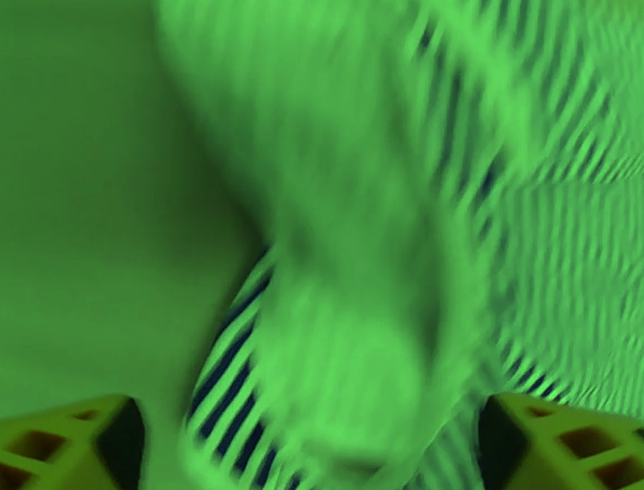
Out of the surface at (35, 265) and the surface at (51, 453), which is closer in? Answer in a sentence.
The surface at (51, 453) is closer.
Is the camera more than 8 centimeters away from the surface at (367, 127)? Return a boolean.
true
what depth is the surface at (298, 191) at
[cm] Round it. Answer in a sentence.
The surface at (298, 191) sits about 17 centimeters away.
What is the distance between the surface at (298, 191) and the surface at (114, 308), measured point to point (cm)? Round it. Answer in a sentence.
I'd say 8 centimeters.
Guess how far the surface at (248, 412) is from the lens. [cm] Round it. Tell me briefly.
17 centimeters or so.
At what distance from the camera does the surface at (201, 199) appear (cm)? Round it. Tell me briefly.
17 centimeters, roughly.
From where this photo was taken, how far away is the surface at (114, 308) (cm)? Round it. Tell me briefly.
Estimated at 16 centimeters.
